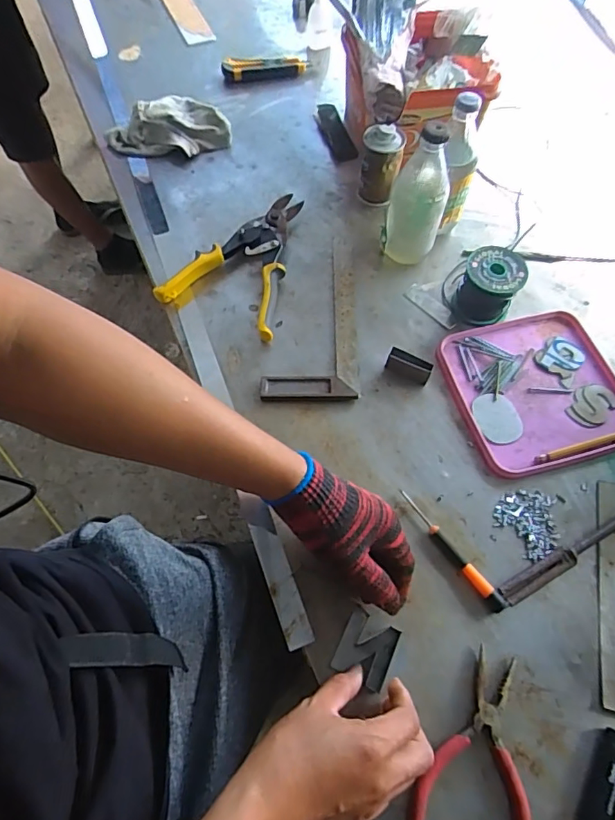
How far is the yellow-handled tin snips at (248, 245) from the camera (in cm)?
66.0
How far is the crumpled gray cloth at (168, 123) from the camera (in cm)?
77.0
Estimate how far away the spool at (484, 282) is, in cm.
61.2
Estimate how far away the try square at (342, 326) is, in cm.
62.8
